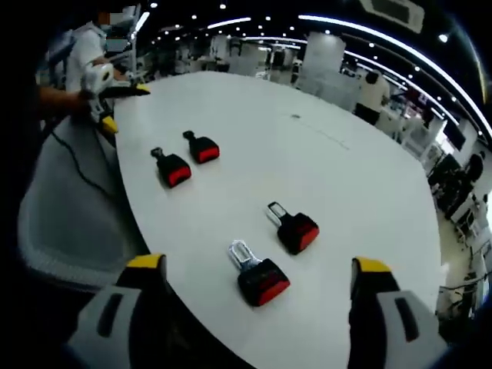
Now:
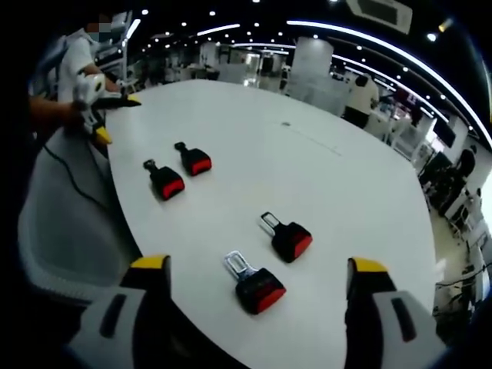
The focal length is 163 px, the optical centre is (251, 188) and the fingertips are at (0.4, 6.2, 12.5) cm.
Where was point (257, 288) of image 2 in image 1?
[261, 280]
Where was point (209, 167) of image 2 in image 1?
[217, 155]
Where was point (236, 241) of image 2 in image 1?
[241, 230]
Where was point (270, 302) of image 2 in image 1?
[273, 295]
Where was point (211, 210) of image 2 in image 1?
[217, 198]
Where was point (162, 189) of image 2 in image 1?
[168, 176]
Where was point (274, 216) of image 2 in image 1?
[281, 206]
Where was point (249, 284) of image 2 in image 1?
[252, 275]
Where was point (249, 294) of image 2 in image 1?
[252, 285]
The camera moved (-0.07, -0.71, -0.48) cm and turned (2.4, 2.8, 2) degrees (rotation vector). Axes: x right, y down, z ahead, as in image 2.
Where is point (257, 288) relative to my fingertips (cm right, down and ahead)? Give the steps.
In image 1: (261, 280)
Lens distortion: too large to triangulate
Depth by eye ~ 16.8 cm
Right of the camera ~ 0.7 cm
Down from the camera ~ 12.1 cm
From the fingertips = (right, down, depth) - fingertips = (0.7, 12.1, 16.8) - (0.4, 6.2, 12.5) = (0.3, 5.9, 4.3) cm
Would the fingertips close on that exact spot? no
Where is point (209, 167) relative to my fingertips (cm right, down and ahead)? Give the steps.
In image 1: (217, 155)
Lens distortion: small
With the camera's turn undone = (217, 155) rotated by (-2.4, -2.8, -2) degrees = (208, 163)
Parallax in y = 163 - 167 = -4 px, too small to triangulate
Depth by eye ~ 34.2 cm
Right of the camera ~ -9.2 cm
Down from the camera ~ -4.5 cm
From the fingertips = (right, down, depth) - fingertips = (-9.2, -4.5, 34.2) - (0.4, 6.2, 12.5) = (-9.6, -10.7, 21.7) cm
Would the fingertips close on that exact spot? no
